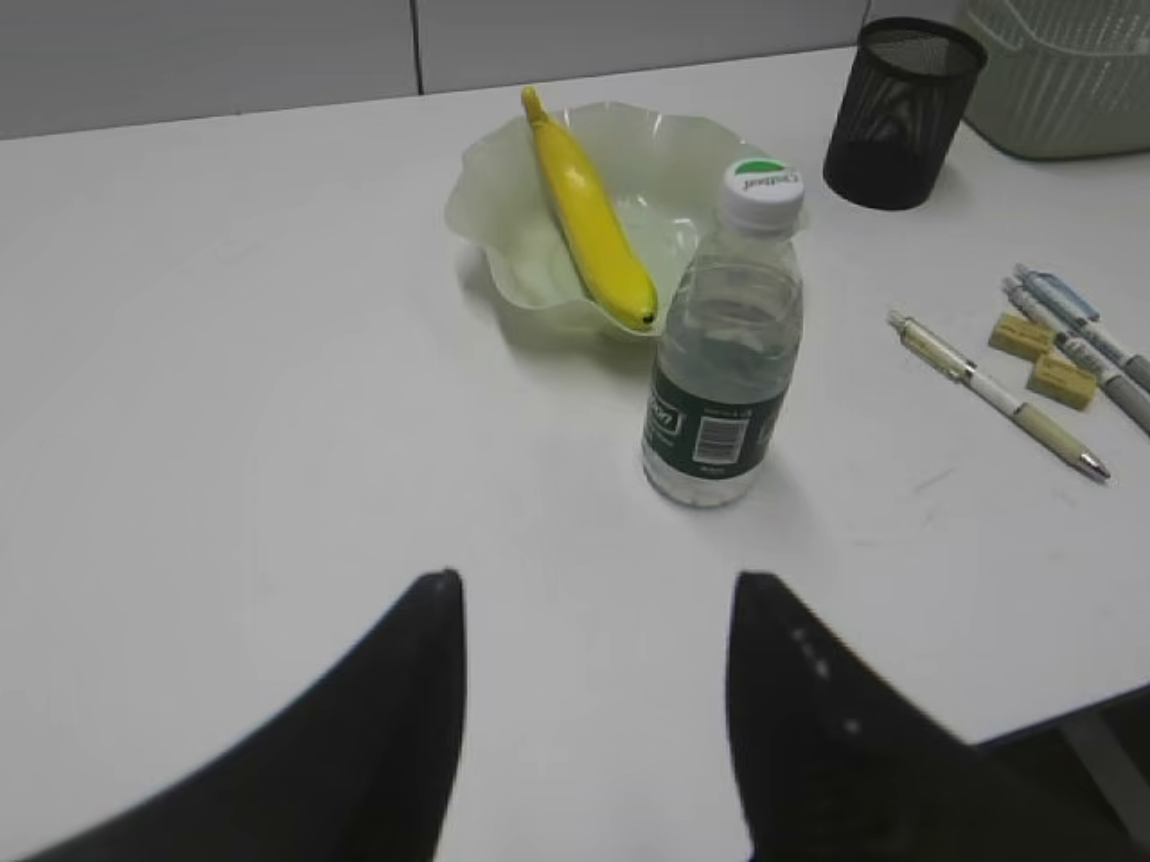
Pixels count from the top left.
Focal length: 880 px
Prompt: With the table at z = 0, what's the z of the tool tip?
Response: 9.3 in

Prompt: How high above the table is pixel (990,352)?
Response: 0.0 in

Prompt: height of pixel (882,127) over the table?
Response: 2.2 in

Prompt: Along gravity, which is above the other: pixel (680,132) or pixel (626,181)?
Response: pixel (680,132)

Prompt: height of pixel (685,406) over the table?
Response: 2.7 in

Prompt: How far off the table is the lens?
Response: 13.7 in

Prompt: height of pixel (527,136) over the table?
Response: 2.0 in

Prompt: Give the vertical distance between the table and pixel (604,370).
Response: 0.0 in

